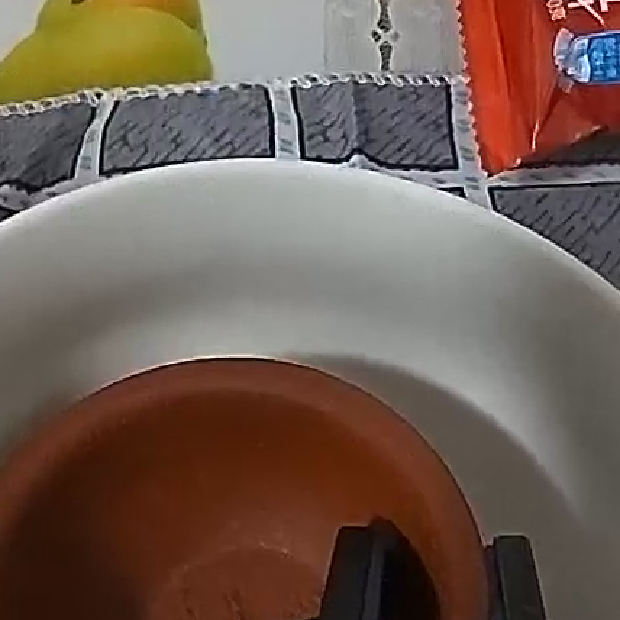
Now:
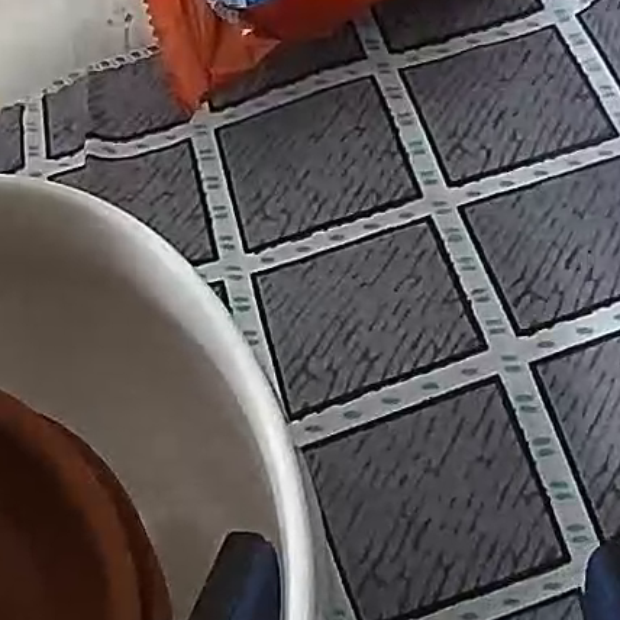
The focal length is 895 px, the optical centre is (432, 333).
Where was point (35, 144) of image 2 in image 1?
[287, 137]
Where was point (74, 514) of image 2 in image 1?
moved
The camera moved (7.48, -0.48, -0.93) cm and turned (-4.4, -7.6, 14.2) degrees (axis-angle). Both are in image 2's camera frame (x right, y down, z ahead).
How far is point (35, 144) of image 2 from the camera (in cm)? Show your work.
Same point in image 1: (287, 137)
Lens distortion: too large to triangulate
Depth ≈ 19.1 cm
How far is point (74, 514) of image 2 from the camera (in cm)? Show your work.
Same point in image 1: it moved, so can't triangulate
Depth ≈ 11.6 cm
